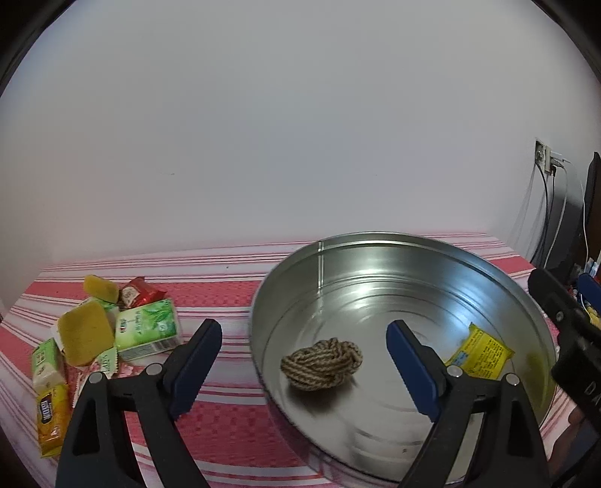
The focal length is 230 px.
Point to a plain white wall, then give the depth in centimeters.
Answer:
(301, 131), 30.3 centimeters

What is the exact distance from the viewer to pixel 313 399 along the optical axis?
145 millimetres

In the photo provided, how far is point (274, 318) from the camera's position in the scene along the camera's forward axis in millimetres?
181

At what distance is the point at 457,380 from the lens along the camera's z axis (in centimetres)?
6.1

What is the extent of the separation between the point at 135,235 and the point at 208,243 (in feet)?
0.482

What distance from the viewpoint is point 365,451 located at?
0.108 meters

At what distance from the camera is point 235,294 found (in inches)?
10.03

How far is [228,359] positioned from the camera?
179mm

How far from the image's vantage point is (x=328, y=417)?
13.4 cm

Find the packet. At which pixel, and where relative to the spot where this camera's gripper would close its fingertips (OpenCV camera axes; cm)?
(481, 355), offset (15.4, 5.0, 1.1)

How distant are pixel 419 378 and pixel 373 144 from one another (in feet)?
1.121

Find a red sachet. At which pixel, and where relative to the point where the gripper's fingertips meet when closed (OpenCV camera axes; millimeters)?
[140,295], offset (-185, 10, 88)

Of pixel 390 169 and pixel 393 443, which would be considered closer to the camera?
pixel 393 443

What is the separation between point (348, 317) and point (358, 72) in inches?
13.32

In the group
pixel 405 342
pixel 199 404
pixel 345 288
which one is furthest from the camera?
pixel 345 288

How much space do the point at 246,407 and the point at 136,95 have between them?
42.7 cm

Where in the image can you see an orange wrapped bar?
(53, 419)

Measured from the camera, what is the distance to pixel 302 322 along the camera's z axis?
20.6 centimetres

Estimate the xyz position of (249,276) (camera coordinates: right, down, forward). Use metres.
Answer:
(-0.065, 0.025, 0.289)

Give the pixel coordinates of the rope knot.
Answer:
[322,363]

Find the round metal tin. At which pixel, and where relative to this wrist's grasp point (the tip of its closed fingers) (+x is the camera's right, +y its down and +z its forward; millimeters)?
(394, 240), offset (108, -53, 122)

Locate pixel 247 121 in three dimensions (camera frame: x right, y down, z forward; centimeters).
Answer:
(-7.6, -19.1, 28.5)
